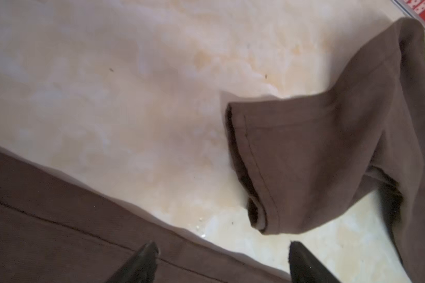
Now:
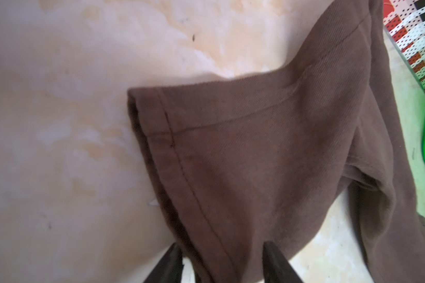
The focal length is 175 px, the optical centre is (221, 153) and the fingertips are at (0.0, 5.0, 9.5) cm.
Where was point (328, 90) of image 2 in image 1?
[357, 109]
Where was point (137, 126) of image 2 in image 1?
[230, 122]
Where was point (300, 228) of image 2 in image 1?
[329, 205]
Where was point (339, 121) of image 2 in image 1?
[365, 132]
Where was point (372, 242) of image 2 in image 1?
[400, 239]
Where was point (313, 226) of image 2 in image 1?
[340, 205]
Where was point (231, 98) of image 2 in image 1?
[284, 112]
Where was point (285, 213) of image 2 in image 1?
[318, 195]
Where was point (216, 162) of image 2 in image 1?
[271, 150]
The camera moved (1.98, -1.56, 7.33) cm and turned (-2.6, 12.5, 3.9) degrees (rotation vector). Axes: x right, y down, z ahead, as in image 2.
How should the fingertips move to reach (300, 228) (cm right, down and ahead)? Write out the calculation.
Same point in image 1: (329, 205)
Lens distortion: small
Without the rotation = (329, 205) rotated by (2.6, -12.5, -3.9) degrees = (284, 186)
Shift in y = 186 - 228 = -42 px
Pixels from centre = 186 - 153 = 33 px
Depth = (focal length * move down - pixels from centre * move ahead) / shift = (175 * (-1.56) - 33 * 7.33) / (-42) = (-273 - 241.89) / (-42) = -514.89 / (-42) = 12.3 cm
Right of the camera: about 5.5 cm
Down from the camera: about 5.0 cm
From the fingertips = (right, down, depth) - fingertips = (5.5, 5.0, 12.3) - (0.0, 5.0, 9.5) = (5.5, 0.0, 2.8) cm
Between the fingers? no
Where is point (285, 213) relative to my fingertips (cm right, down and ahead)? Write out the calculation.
Same point in image 1: (318, 195)
Lens distortion: small
Without the rotation = (318, 195) rotated by (2.6, -12.5, -3.9) degrees = (274, 179)
Shift in y = 179 - 213 = -34 px
Pixels from centre = 179 - 153 = 26 px
Depth = (focal length * move down - pixels from centre * move ahead) / shift = (175 * (-1.56) - 26 * 7.33) / (-34) = (-273 - 190.58) / (-34) = -463.58 / (-34) = 13.6 cm
Right of the camera: about 4.9 cm
Down from the camera: about 4.4 cm
From the fingertips = (right, down, depth) - fingertips = (4.9, 4.4, 13.6) - (0.0, 5.0, 9.5) = (4.9, -0.6, 4.1) cm
Between the fingers? no
